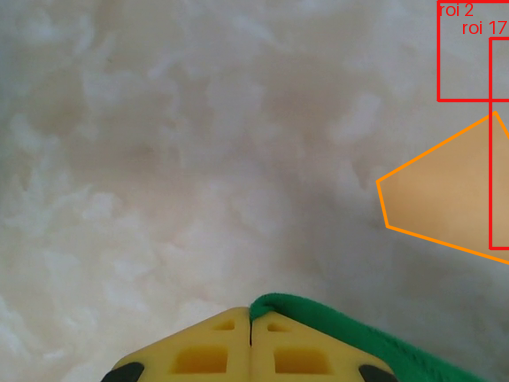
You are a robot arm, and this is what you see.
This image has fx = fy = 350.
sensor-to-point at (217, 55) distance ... 7 in
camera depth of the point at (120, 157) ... 7 in
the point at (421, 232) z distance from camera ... 6 in
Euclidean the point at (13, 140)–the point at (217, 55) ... 5 in
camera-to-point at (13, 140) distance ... 7 in
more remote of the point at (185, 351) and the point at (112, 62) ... the point at (112, 62)
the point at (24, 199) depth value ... 7 in
